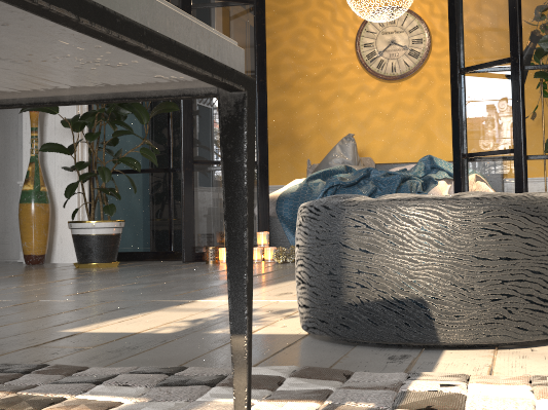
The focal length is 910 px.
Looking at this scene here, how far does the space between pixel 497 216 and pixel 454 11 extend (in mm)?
4151

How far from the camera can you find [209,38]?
0.94m

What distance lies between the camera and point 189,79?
39.2 inches

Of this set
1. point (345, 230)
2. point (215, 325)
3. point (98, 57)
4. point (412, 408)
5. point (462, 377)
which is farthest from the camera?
point (215, 325)

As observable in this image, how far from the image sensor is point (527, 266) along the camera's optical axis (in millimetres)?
1981

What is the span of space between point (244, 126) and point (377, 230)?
1.03 metres

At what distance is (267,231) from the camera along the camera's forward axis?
6.21m

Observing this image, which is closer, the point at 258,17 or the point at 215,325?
the point at 215,325

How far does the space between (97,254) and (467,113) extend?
2.51 m

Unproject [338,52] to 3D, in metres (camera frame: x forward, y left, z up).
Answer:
(8.81, -0.63, 1.49)

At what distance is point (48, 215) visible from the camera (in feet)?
20.6

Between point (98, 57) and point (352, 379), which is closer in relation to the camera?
point (98, 57)

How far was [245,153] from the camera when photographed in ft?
3.38

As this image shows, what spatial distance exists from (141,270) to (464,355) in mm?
3594

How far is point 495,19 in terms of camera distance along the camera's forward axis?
5.55 metres

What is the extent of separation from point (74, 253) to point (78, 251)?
0.69 metres

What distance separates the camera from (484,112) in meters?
5.65

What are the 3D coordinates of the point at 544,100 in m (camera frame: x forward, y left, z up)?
(5.74, -1.73, 0.67)

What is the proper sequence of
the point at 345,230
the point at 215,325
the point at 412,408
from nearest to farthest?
1. the point at 412,408
2. the point at 345,230
3. the point at 215,325

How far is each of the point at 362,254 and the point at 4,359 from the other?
830mm

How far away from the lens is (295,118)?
8918mm

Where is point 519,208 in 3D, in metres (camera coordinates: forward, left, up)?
(1.99, -0.54, -0.01)

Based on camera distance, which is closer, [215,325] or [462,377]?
[462,377]
